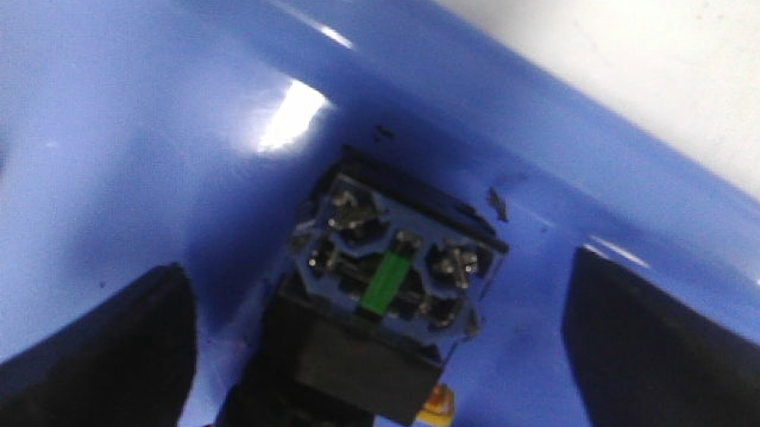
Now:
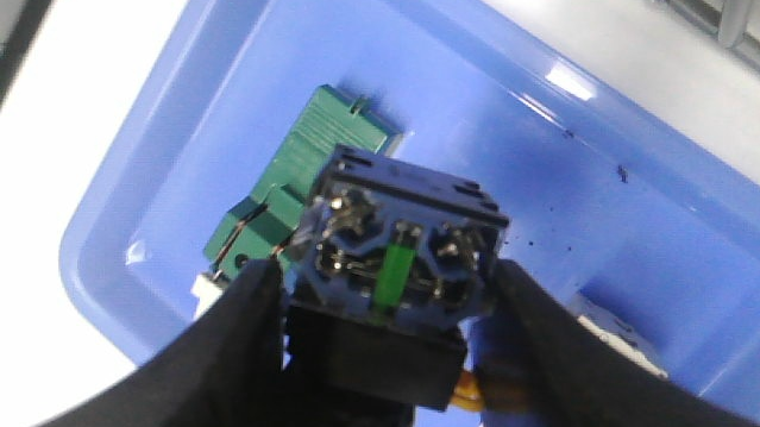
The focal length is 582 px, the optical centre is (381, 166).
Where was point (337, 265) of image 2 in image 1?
moved
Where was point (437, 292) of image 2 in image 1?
moved
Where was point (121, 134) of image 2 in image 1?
out of view
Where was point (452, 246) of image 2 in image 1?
moved
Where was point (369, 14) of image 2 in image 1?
out of view
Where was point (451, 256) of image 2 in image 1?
moved
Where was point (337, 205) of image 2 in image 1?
moved
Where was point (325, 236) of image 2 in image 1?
moved
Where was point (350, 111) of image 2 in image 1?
out of view
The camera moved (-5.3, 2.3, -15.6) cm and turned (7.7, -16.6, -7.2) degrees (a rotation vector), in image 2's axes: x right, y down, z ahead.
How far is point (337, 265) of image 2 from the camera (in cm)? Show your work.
Same point in image 1: it moved, so can't triangulate
Depth ≈ 10.8 cm
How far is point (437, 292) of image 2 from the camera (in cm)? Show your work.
Same point in image 1: it moved, so can't triangulate
Depth ≈ 10.8 cm
